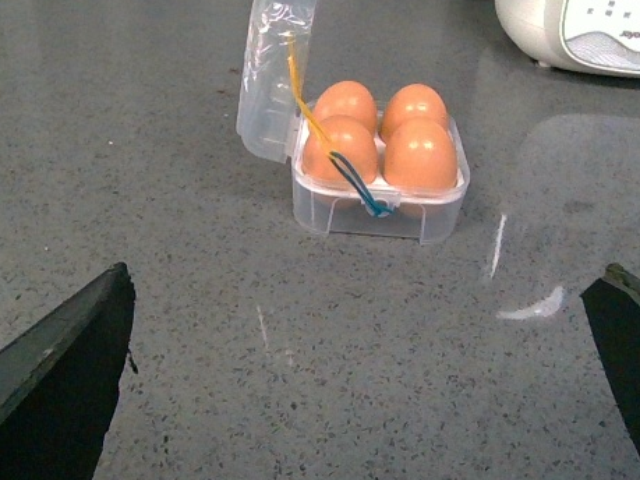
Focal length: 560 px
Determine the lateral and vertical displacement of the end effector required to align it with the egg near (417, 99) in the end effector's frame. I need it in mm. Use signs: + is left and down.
-57, 64
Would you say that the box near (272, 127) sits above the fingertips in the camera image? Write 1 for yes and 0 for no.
1
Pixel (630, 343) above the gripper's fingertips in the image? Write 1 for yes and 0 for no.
0
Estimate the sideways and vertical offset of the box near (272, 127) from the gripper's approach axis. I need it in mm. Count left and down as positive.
28, 60
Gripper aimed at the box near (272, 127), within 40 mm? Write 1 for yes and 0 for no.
0
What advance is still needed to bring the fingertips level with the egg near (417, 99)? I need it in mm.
236
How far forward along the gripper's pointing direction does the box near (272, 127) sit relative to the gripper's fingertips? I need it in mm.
189
